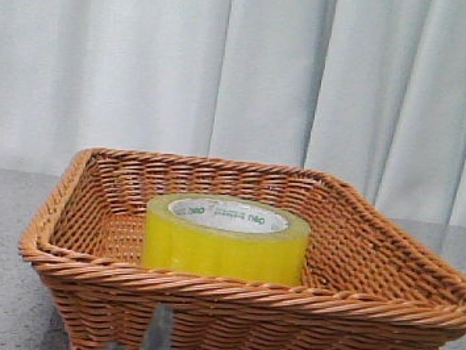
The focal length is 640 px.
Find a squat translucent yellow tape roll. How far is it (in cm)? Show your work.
Pixel: (206, 234)
Edges: (144, 226), (305, 247)
Apparent size = sqrt((305 - 144)**2 + (247 - 226)**2) = 162 px
Physical size ~ 10.4 cm
Depth = focal length * physical size / apparent size = 640 * 10.4 / 162 = 41.1 cm
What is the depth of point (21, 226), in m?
0.576
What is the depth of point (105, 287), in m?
0.304
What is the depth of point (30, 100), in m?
0.762
